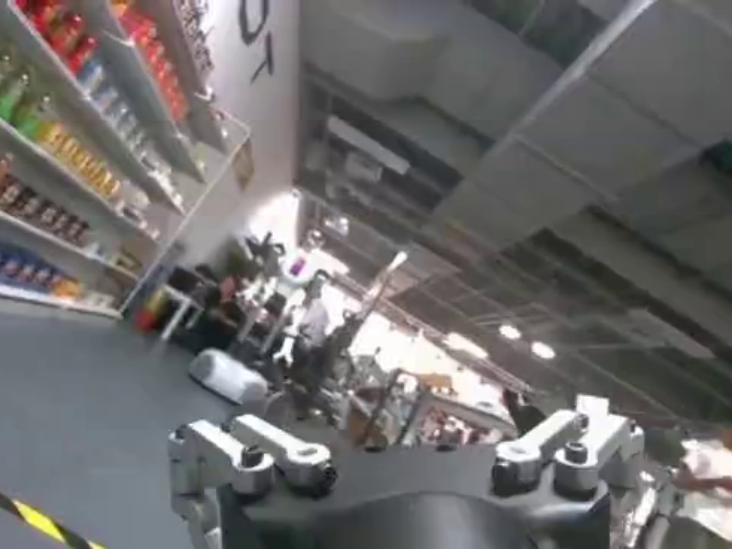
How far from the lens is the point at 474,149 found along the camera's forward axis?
5027 mm

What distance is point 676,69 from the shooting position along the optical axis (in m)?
2.639

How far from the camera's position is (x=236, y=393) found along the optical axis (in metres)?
3.485

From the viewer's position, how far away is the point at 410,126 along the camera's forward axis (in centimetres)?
508.9

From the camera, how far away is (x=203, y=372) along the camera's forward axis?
353.8 cm
